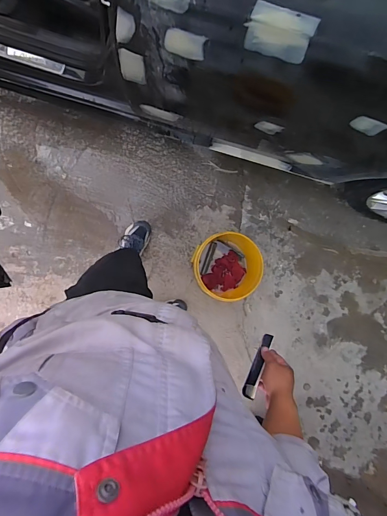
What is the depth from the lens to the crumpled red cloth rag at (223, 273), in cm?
138.6
